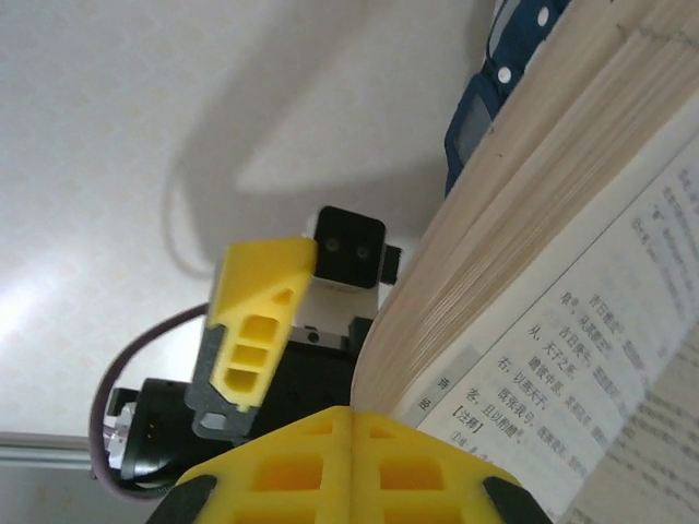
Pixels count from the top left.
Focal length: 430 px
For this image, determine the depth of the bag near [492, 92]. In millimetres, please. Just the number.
500
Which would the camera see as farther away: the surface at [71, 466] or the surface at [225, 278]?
surface at [71, 466]
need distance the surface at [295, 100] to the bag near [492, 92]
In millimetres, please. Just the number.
339
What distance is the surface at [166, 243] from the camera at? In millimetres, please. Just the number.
714
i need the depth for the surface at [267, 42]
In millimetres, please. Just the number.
685
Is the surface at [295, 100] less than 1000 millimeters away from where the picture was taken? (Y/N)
Y
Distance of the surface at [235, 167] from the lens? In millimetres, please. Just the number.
713
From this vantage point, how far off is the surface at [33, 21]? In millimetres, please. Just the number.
620
